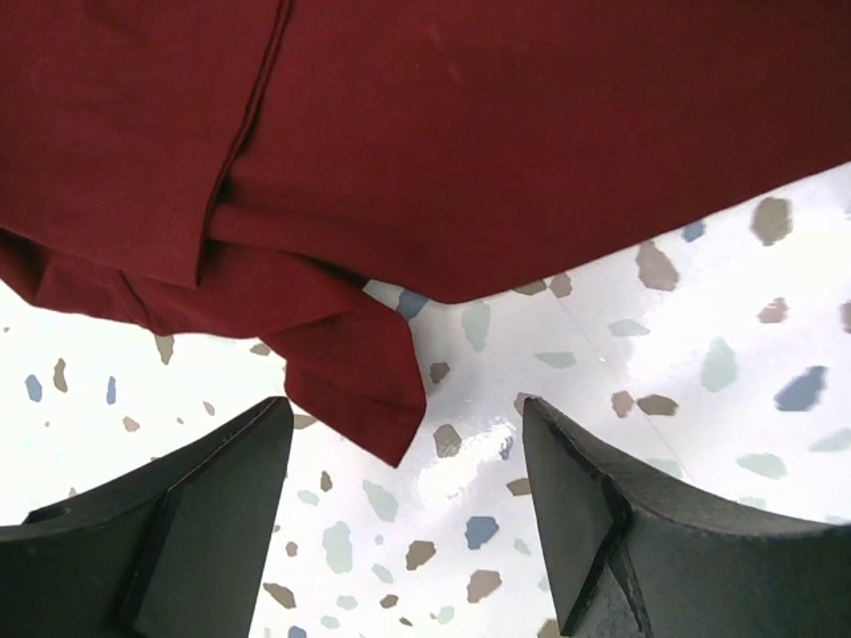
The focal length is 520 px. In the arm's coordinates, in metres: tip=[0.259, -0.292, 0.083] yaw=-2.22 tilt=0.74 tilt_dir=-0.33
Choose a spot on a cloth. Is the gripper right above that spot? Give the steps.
Cloth: pixel (220, 165)
Spot straight below the gripper: (457, 360)
Error right in the image ~ -0.082 m
Error up in the image ~ 0.075 m
Image right, in the arm's axes = (cos(yaw), sin(yaw)) = (cos(-2.22), sin(-2.22)) = (-0.605, -0.797)
Image up, in the arm's axes = (-sin(yaw), cos(yaw)) = (0.797, -0.605)
Move = error right * image right + error up * image up = -0.082 * (-0.605, -0.797) + 0.075 * (0.797, -0.605) = (0.109, 0.020) m
New position = tip + move = (0.259, -0.292) + (0.109, 0.020) = (0.368, -0.272) m
Length of the move = sqrt(0.109**2 + 0.020**2) = 0.111 m
Lined up (within 0.02 m)? 0.111 >= 0.02, so no
